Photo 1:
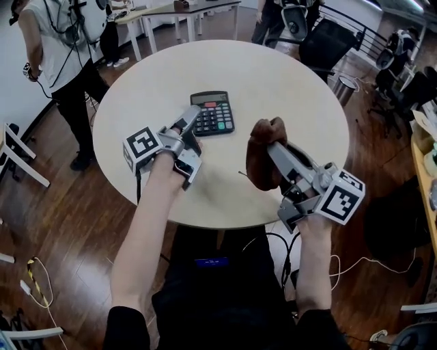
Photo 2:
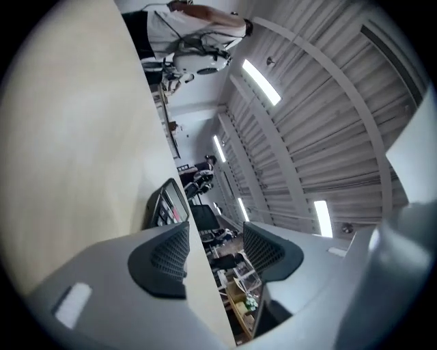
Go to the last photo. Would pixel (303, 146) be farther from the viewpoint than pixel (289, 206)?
No.
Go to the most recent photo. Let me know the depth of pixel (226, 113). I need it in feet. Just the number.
13.2
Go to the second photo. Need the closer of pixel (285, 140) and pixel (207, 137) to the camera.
pixel (285, 140)
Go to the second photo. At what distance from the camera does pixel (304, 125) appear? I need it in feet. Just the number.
5.1
